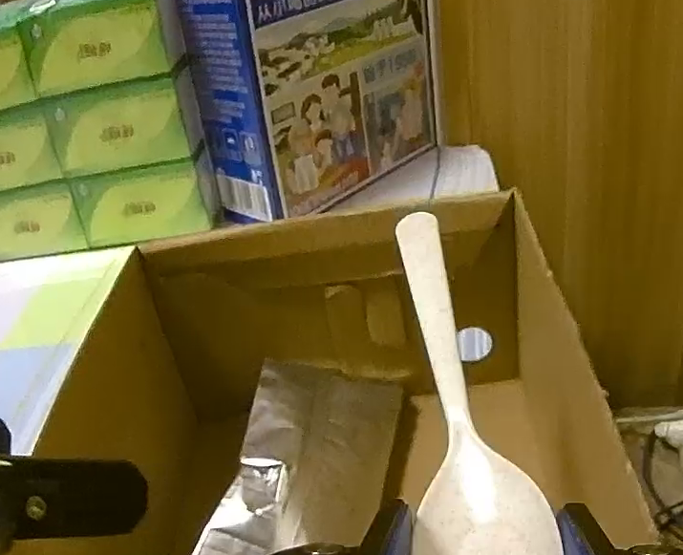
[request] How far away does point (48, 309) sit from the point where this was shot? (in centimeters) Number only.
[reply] 61.4
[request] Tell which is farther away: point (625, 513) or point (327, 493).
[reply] point (327, 493)
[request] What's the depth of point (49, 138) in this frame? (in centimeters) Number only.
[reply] 62.1
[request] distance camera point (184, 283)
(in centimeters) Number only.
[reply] 39.5
